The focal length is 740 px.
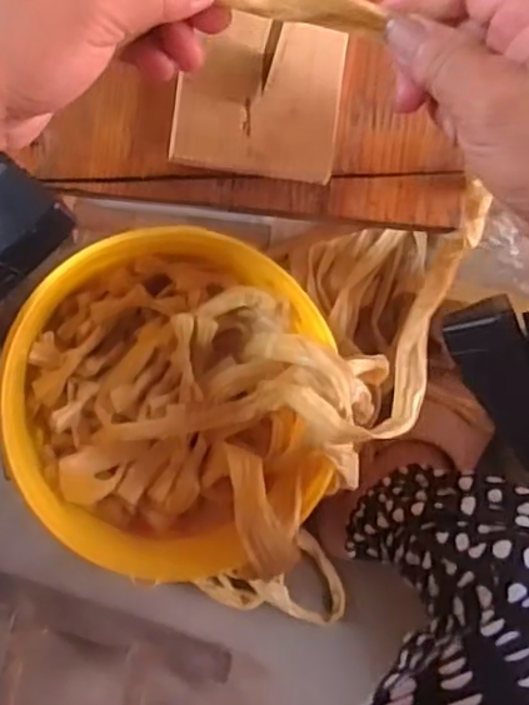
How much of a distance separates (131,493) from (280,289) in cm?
20.5

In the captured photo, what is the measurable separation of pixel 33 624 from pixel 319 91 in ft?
2.000

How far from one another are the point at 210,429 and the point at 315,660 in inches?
13.96

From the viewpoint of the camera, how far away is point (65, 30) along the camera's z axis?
242mm

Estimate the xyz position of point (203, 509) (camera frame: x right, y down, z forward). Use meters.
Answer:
(-0.056, 0.135, 0.648)

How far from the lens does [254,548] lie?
1.778ft

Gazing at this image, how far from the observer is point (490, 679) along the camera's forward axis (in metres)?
0.409

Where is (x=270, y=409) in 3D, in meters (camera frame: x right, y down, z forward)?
(0.002, 0.044, 0.592)

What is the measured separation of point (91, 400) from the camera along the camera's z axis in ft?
1.997

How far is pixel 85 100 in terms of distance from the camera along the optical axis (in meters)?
0.339

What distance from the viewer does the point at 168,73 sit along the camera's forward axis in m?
0.294

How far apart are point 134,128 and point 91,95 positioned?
0.025 m

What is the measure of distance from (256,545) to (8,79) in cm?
38.7

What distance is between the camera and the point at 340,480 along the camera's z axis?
58.8cm

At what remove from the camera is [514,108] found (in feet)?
0.880

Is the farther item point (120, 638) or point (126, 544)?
point (120, 638)

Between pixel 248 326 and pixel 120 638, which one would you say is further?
pixel 120 638

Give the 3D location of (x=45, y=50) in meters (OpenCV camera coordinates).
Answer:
(-0.075, -0.103, 0.242)

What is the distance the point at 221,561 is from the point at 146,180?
0.343m

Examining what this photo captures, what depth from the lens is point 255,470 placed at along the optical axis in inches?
22.22
